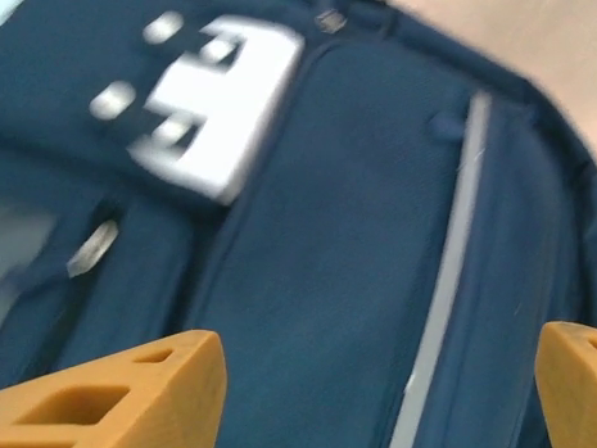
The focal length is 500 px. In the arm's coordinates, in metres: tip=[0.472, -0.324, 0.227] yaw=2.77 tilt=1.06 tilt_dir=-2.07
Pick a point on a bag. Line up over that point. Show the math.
Bag: at (218, 140)
Spot straight below the gripper: (301, 428)
Offset right in the image ≈ -0.055 m
Offset up in the image ≈ 0.132 m
Image right, in the arm's axes = (cos(yaw), sin(yaw)) = (cos(2.77), sin(2.77)) = (-0.932, 0.363)
Image up, in the arm's axes = (-sin(yaw), cos(yaw)) = (-0.363, -0.932)
Move = offset right × image right + offset up × image up = -0.055 × (-0.932, 0.363) + 0.132 × (-0.363, -0.932) = (0.003, -0.143) m
Target = tip + move = (0.472, -0.324) + (0.003, -0.143) = (0.475, -0.467) m
Distance to move = √(0.003² + (-0.143)²) = 0.143 m
Already lined up (within 0.02 m)? 0.143 ≥ 0.02, so no
